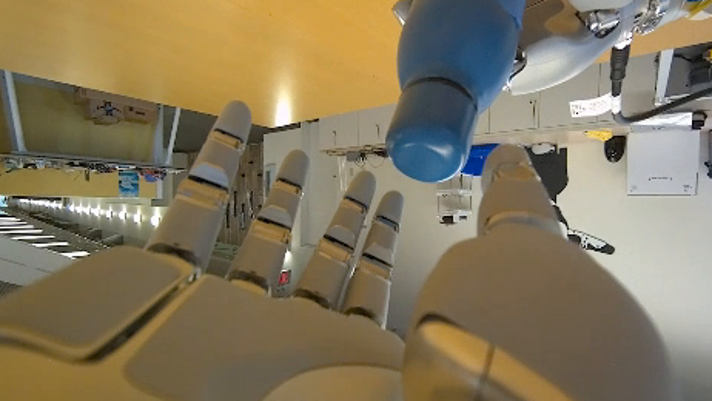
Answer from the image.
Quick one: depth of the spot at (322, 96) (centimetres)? 141.4
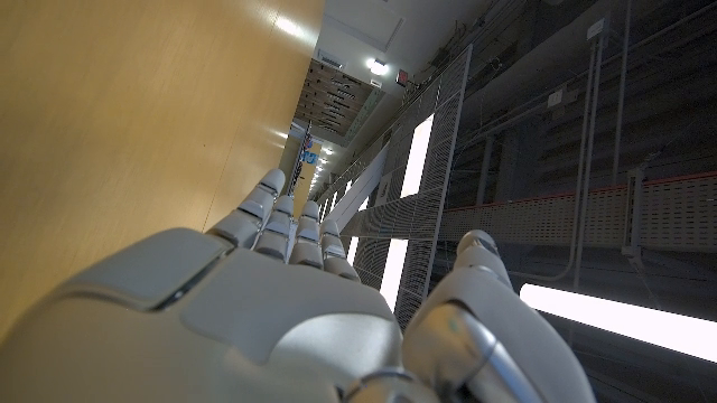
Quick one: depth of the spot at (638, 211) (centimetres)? 136.5
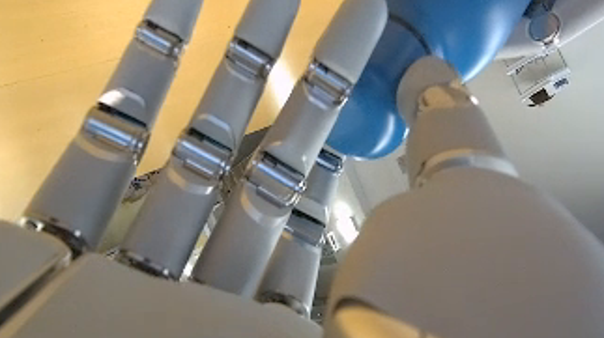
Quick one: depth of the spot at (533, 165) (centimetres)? 468.0
